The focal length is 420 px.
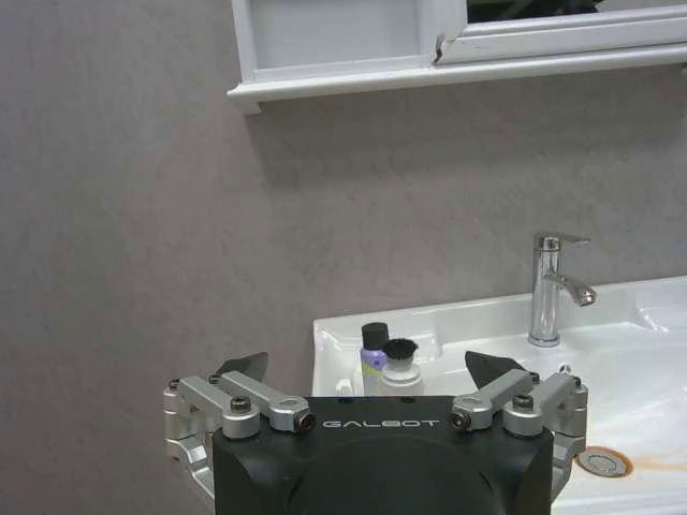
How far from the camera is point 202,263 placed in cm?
73.1

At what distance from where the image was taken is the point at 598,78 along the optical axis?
28.27 inches

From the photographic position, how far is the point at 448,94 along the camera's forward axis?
705 mm

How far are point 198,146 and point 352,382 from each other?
1.505 ft

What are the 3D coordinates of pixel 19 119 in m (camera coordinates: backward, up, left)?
(-0.668, 0.229, 0.518)

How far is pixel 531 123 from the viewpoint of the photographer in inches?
28.52

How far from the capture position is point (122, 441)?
78.5cm

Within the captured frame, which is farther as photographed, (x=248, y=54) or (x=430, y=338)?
(x=430, y=338)

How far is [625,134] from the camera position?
2.427 feet

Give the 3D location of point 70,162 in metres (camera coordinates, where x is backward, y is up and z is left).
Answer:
(-0.685, 0.165, 0.449)

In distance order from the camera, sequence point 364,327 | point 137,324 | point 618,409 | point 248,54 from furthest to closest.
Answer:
point 137,324, point 618,409, point 248,54, point 364,327

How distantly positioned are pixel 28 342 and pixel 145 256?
26.1 centimetres

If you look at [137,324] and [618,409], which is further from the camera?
[137,324]

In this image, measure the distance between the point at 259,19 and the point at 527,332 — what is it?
0.695m

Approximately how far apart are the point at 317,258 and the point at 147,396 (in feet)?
1.323

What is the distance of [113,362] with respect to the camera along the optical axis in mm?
753

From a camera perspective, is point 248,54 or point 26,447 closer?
point 248,54

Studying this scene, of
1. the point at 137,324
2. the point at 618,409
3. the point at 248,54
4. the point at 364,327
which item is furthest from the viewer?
the point at 137,324

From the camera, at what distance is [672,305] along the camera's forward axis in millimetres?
759

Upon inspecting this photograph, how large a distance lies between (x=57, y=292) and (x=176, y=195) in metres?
0.269

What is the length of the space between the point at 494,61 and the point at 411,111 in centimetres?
15.1

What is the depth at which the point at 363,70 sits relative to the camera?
0.603 meters

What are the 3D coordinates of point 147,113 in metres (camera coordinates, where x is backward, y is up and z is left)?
(-0.680, 0.243, 0.320)
